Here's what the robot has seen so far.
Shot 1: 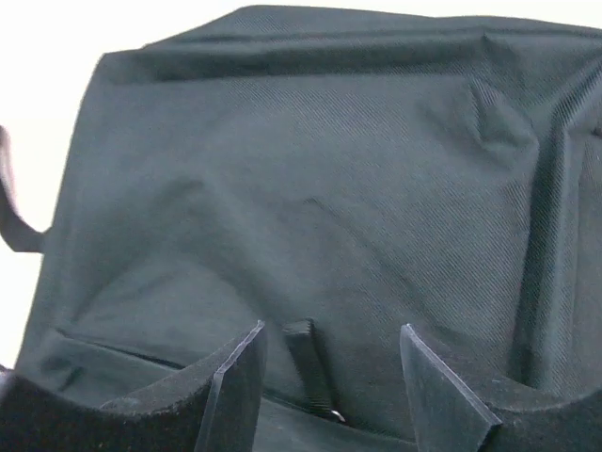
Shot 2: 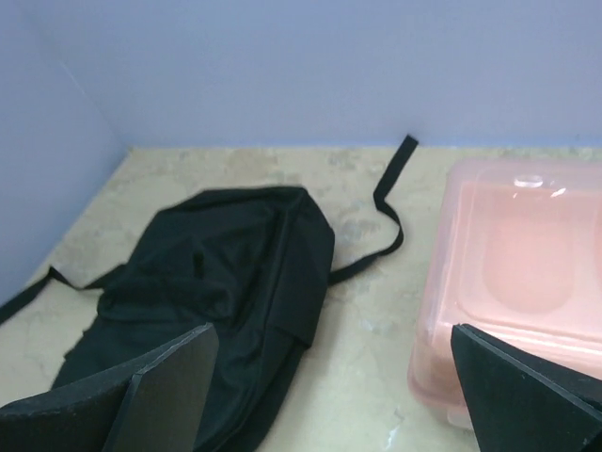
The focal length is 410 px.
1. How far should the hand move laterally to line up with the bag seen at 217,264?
left: 15cm
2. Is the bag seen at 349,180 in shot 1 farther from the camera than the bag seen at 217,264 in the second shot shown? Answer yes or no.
no
